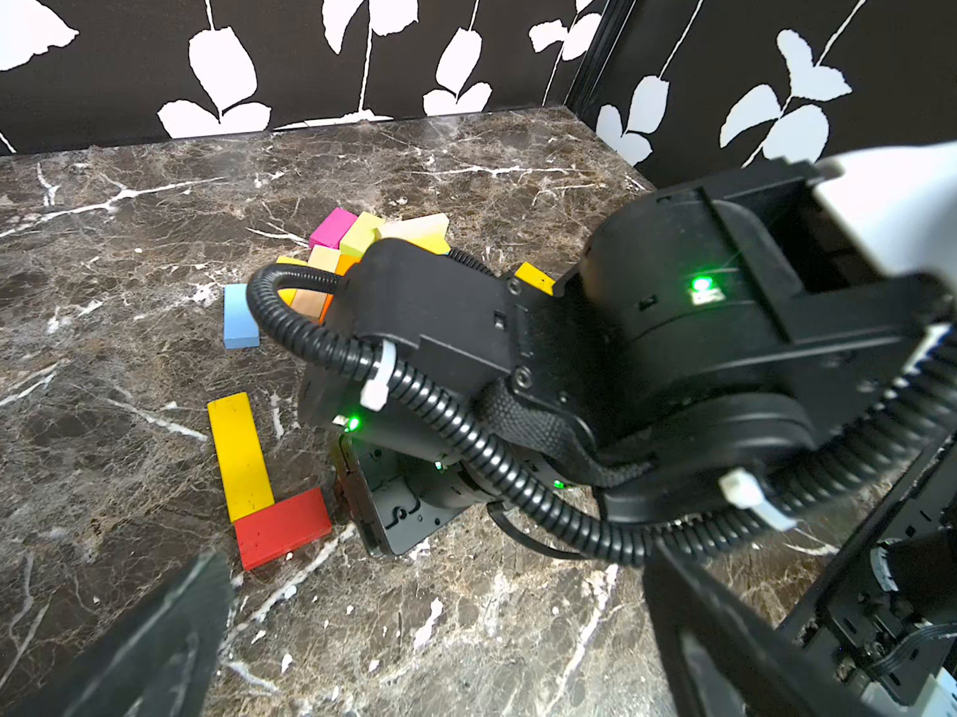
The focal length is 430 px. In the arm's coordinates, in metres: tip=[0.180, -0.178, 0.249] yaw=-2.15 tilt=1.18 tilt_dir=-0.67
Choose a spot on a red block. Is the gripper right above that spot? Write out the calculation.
Red block: at (277, 529)
Spot straight below the gripper: (351, 658)
Offset right in the picture ≈ -0.059 m
Offset up in the picture ≈ 0.065 m
Picture right, in the arm's axes = (cos(yaw), sin(yaw)) = (cos(-2.15), sin(-2.15)) = (-0.547, -0.837)
Picture up, in the arm's axes = (-sin(yaw), cos(yaw)) = (0.837, -0.547)
Move = offset right * picture right + offset up * picture up = -0.059 * (-0.547, -0.837) + 0.065 * (0.837, -0.547) = (0.087, 0.014) m
Goal = tip + move = (0.180, -0.178) + (0.087, 0.014) = (0.267, -0.164) m
Distance to move = sqrt(0.087^2 + 0.014^2) = 0.088 m
Lined up (within 0.02 m)? 0.088 >= 0.02, so no
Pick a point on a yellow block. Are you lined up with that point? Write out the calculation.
Yellow block: at (239, 452)
Spot straight below the gripper: (351, 658)
Offset right in the picture ≈ -0.097 m
Offset up in the picture ≈ 0.114 m
Picture right, in the arm's axes = (cos(yaw), sin(yaw)) = (cos(-2.15), sin(-2.15)) = (-0.547, -0.837)
Picture up, in the arm's axes = (-sin(yaw), cos(yaw)) = (0.837, -0.547)
Move = offset right * picture right + offset up * picture up = -0.097 * (-0.547, -0.837) + 0.114 * (0.837, -0.547) = (0.148, 0.019) m
Goal = tip + move = (0.180, -0.178) + (0.148, 0.019) = (0.328, -0.159) m
Distance to move = sqrt(0.148^2 + 0.019^2) = 0.149 m
Lined up (within 0.02 m)? 0.149 >= 0.02, so no
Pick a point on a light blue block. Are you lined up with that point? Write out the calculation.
Light blue block: at (243, 338)
Spot straight below the gripper: (351, 658)
Offset right in the picture ≈ -0.119 m
Offset up in the picture ≈ 0.211 m
Picture right, in the arm's axes = (cos(yaw), sin(yaw)) = (cos(-2.15), sin(-2.15)) = (-0.547, -0.837)
Picture up, in the arm's axes = (-sin(yaw), cos(yaw)) = (0.837, -0.547)
Move = offset right * picture right + offset up * picture up = -0.119 * (-0.547, -0.837) + 0.211 * (0.837, -0.547) = (0.242, -0.016) m
Goal = tip + move = (0.180, -0.178) + (0.242, -0.016) = (0.422, -0.194) m
Distance to move = sqrt(0.242^2 + (-0.016)^2) = 0.243 m
Lined up (within 0.02 m)? 0.243 >= 0.02, so no
